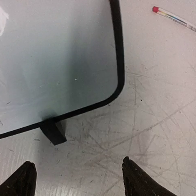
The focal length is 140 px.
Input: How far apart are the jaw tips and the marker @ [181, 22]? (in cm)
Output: 26.1
